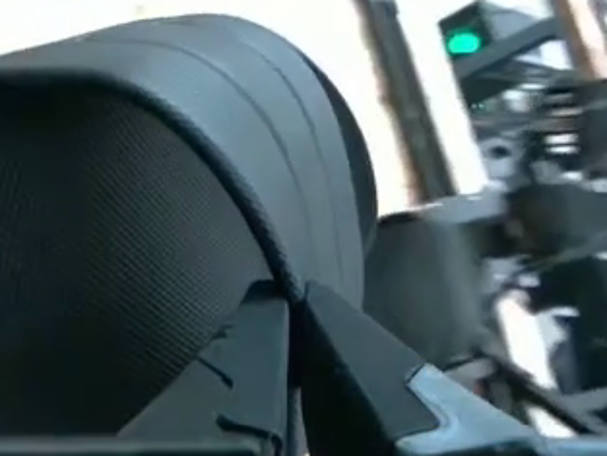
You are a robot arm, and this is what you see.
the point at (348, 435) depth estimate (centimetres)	7
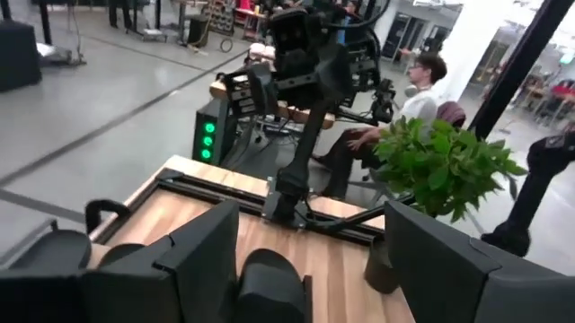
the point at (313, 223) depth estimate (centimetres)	83
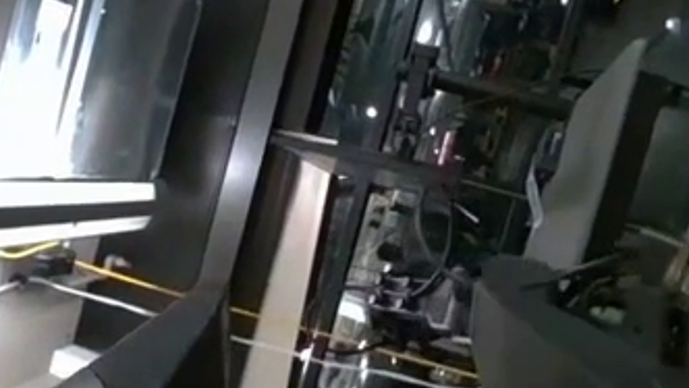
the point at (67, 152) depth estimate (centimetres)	283
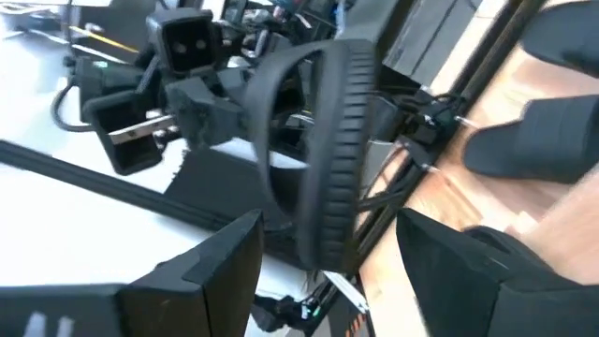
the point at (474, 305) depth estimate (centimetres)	7
